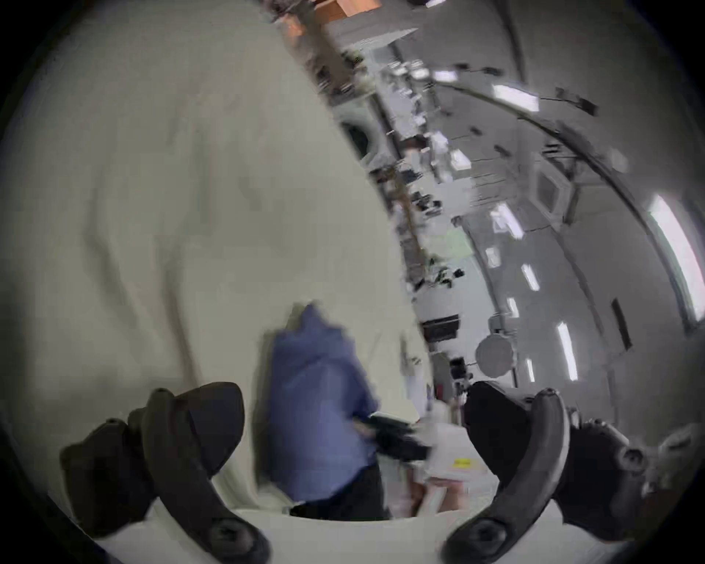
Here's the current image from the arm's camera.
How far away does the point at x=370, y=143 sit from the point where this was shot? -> 131.1 cm
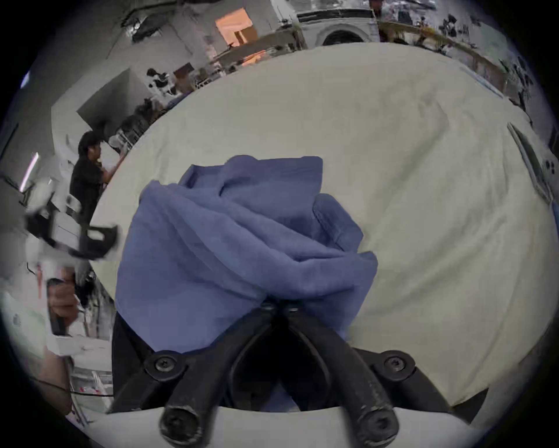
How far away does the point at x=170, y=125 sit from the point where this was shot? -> 44.6 cm
